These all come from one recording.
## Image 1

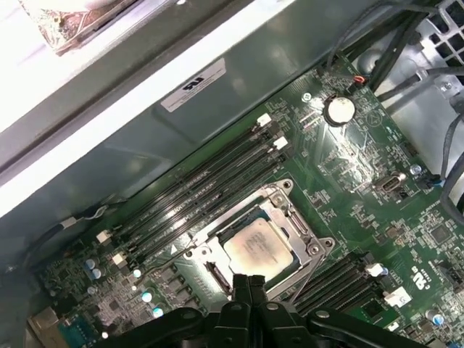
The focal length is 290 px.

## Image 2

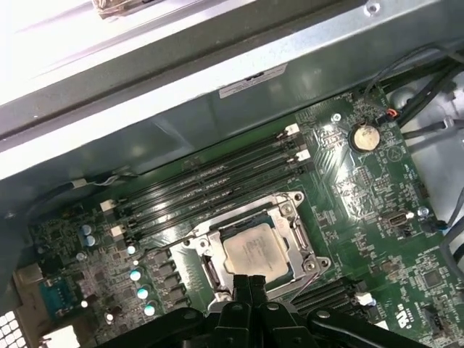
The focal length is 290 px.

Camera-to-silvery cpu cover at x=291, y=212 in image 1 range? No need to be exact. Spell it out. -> twenty-two centimetres
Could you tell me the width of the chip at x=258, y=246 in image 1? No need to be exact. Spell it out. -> four centimetres
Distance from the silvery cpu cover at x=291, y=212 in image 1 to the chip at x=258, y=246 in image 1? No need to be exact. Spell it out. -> four centimetres
